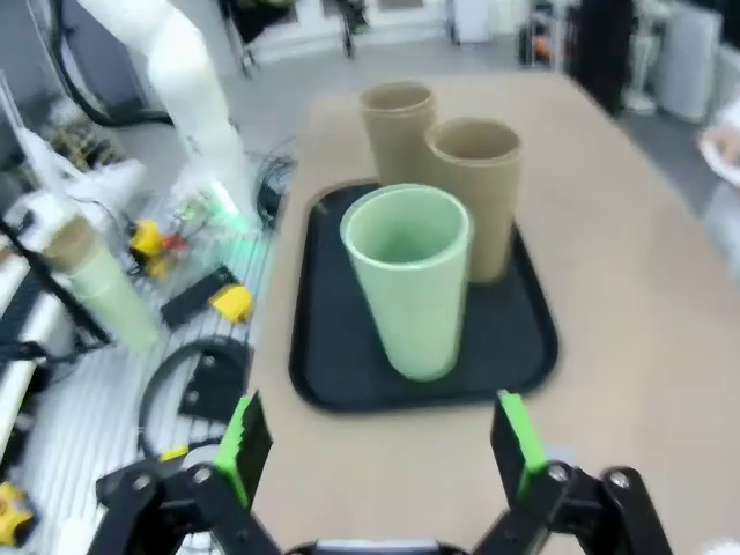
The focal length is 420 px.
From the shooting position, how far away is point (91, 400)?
1.924 ft

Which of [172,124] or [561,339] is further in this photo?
[172,124]

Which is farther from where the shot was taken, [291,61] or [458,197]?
[291,61]

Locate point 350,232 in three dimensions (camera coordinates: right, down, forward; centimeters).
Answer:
(-1.8, -4.0, 29.5)

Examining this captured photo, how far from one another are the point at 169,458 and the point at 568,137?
78.0cm

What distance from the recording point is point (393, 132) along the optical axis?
1.409 ft

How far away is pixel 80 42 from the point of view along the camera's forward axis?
306.6 cm

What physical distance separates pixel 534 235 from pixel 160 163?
292.4 centimetres

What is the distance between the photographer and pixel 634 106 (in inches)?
91.37

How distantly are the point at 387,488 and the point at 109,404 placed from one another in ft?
1.699

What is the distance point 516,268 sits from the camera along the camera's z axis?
45.5 centimetres

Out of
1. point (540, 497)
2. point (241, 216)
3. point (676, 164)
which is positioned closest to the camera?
point (540, 497)

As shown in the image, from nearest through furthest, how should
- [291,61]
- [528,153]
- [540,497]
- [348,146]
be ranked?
1. [540,497]
2. [528,153]
3. [348,146]
4. [291,61]

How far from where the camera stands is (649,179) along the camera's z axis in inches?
21.22

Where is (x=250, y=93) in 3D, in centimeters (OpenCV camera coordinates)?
(-106.5, -166.0, 318.9)

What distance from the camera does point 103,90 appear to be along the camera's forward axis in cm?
352.5

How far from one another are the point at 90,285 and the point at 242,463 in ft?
1.805

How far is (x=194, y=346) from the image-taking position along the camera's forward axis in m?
0.615

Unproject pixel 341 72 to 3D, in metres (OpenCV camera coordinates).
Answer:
(-0.285, -1.797, 3.163)

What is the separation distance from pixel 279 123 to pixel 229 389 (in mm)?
2496

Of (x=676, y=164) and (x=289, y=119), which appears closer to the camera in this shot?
(x=676, y=164)

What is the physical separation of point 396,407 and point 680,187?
2.236 meters

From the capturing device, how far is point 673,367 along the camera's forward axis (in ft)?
1.129
